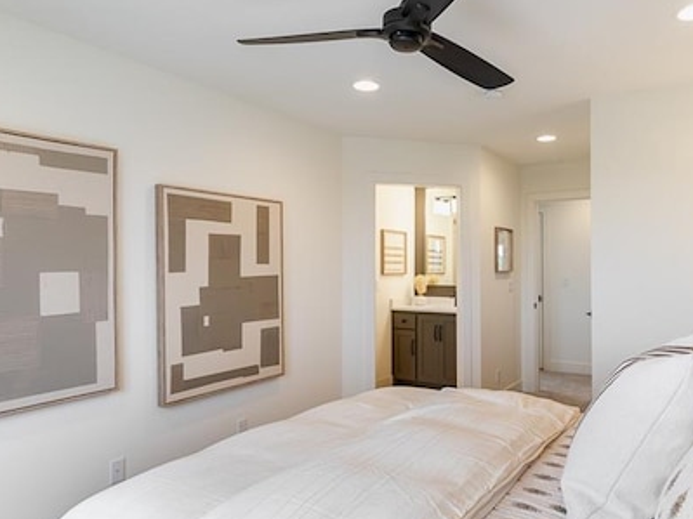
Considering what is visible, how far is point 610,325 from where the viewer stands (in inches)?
124

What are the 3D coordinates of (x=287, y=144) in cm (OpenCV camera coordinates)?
(-41, -84, 392)

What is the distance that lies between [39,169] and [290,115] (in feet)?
5.85

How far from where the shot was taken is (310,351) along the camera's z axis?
405 centimetres

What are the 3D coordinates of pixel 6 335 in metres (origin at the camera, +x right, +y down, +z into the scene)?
(-1.43, 0.33, 2.38)

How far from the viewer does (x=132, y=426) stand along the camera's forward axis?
2875 millimetres

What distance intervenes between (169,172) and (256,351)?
4.13 feet

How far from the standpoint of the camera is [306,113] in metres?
3.81

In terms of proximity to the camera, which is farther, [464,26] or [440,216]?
[440,216]

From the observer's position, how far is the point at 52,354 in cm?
253

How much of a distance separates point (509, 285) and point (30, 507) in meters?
4.17

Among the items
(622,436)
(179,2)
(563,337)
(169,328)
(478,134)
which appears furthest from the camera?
(563,337)

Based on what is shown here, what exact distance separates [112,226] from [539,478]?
2345 millimetres

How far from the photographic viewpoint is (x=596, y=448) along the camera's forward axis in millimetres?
1144

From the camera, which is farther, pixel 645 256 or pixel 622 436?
pixel 645 256

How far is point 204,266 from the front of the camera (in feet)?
10.5

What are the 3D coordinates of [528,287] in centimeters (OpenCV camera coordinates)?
(200, 30, 534)

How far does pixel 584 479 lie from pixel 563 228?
5497 millimetres

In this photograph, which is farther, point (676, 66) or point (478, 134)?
point (478, 134)

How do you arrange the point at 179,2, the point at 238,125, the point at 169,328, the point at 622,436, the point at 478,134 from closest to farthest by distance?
the point at 622,436, the point at 179,2, the point at 169,328, the point at 238,125, the point at 478,134

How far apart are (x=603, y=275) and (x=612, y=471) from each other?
2.39 meters

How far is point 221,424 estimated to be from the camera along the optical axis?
3335 millimetres

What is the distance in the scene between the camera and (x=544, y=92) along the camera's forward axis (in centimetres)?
315
